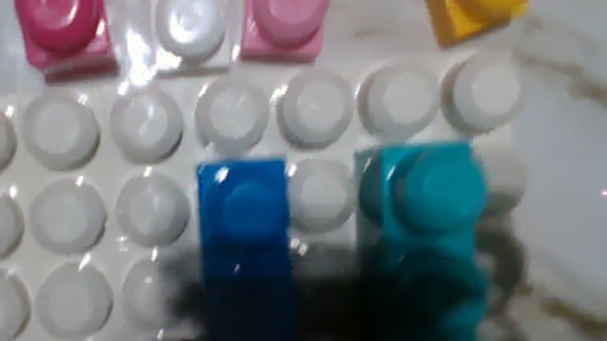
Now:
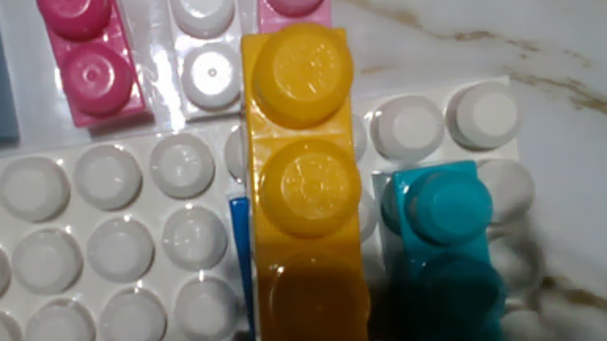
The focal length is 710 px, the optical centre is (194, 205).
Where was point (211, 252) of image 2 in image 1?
[169, 227]
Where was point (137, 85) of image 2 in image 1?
[104, 23]
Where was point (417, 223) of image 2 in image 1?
[401, 209]
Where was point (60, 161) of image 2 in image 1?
[8, 108]
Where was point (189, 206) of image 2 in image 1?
[148, 173]
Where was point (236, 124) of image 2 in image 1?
[209, 81]
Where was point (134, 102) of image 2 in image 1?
[99, 43]
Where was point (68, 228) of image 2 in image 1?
[10, 187]
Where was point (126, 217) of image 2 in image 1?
[77, 180]
